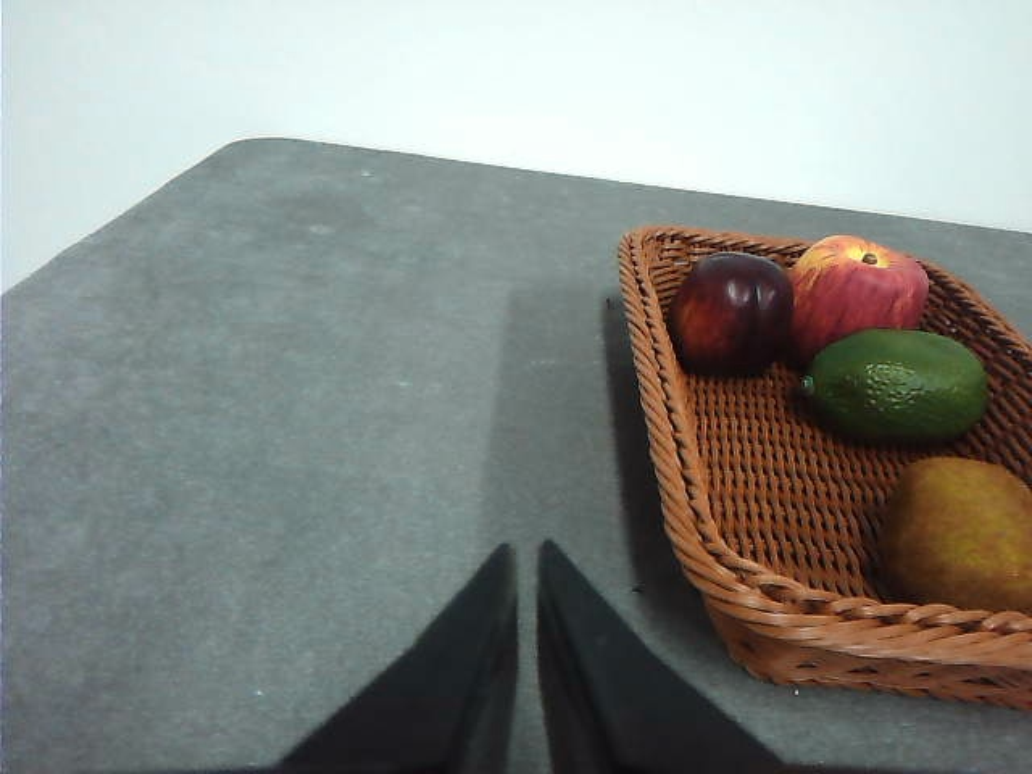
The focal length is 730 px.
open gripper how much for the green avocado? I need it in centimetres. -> 5.3
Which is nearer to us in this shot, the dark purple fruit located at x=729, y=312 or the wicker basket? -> wicker basket
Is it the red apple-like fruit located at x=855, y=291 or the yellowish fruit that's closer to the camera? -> yellowish fruit
